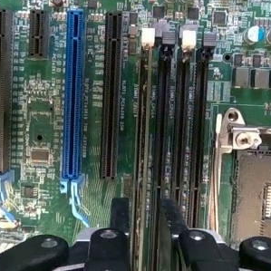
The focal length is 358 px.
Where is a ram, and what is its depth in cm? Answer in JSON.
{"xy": [144, 150], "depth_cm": 19.7}
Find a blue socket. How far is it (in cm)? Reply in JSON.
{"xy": [71, 96], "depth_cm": 19.3}
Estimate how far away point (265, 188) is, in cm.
19.8
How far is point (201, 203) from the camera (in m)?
0.200
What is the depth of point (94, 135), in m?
0.200
